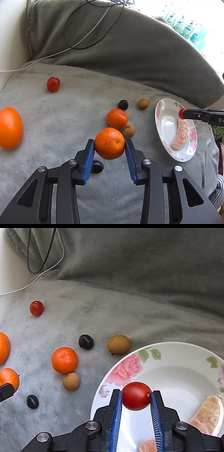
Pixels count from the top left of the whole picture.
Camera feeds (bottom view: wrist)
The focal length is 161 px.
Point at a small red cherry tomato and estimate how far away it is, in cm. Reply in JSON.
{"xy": [136, 396], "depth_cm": 12.1}
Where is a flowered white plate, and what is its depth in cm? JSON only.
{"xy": [188, 356], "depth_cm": 17.5}
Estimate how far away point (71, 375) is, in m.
0.210
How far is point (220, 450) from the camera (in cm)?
6.2
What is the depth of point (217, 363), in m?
0.160
